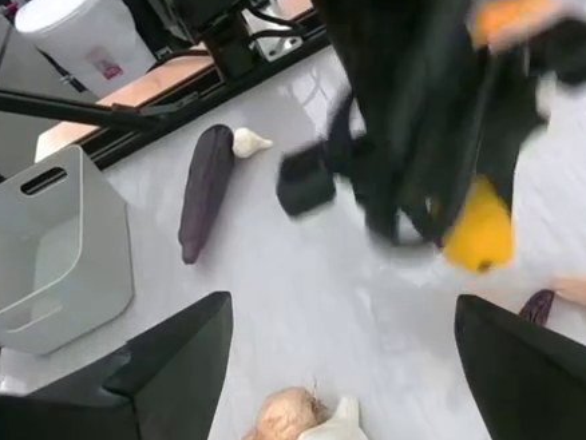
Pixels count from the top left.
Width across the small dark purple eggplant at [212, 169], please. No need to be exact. 4 centimeters
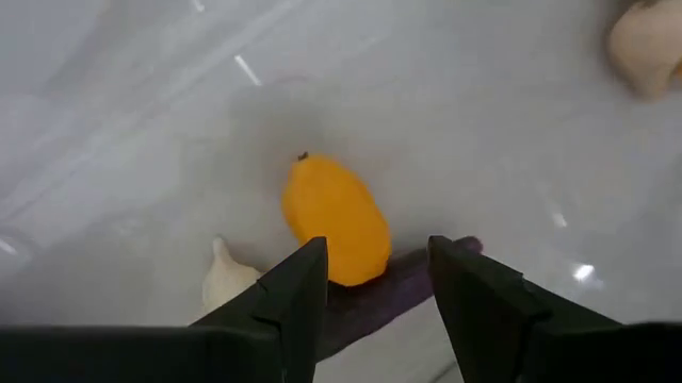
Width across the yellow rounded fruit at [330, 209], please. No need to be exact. 4 centimeters
